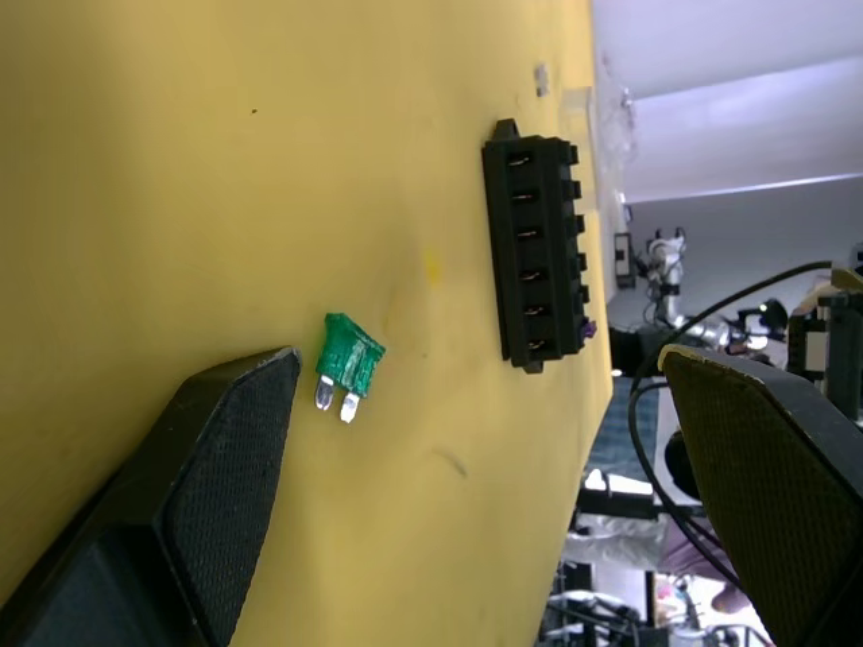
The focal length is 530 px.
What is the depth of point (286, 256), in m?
0.102
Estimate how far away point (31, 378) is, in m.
0.062
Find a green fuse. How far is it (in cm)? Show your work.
Location: (345, 364)
Edge pixels: (324, 409), (358, 327)
Size in the image = √((358 - 324)² + (409 - 327)²) = 89 px
Physical size ≈ 1.9 cm
Depth = focal length · physical size / size in the image = 530 · 1.9 / 89 = 11.3 cm
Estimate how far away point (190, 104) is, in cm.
8.3
